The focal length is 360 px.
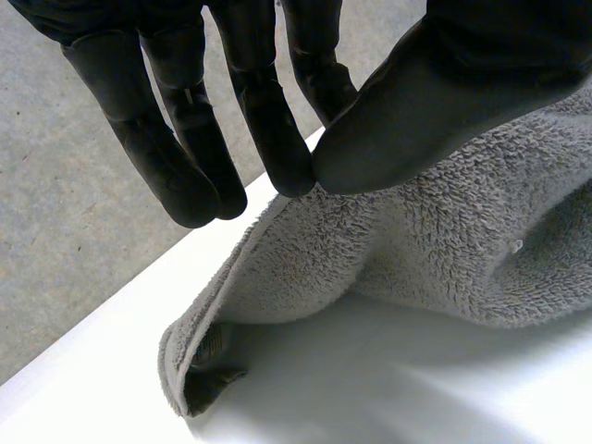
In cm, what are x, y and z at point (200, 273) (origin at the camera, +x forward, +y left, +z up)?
(50.8, 13.5, -6.8)

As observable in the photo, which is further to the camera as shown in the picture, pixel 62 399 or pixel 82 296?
pixel 82 296

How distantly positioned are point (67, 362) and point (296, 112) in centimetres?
62.7

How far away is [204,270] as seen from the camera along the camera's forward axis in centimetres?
50.9

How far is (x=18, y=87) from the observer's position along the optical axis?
0.555 metres

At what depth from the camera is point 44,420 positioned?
0.402 meters

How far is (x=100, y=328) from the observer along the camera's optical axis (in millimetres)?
546

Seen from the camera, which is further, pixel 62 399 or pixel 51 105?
pixel 51 105

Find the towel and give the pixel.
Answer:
[407, 251]

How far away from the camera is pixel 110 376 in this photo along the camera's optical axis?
0.407 m

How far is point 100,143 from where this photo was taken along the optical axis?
618 mm

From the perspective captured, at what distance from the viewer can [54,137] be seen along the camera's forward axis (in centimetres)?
58.4

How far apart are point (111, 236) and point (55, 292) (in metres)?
0.126

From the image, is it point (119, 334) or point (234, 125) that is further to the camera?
point (234, 125)

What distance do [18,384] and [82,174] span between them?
33.6 centimetres

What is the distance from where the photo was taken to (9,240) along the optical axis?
56.6 centimetres

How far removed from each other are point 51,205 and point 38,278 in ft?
0.399

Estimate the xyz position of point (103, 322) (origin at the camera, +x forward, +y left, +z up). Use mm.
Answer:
(561, 302, -152)
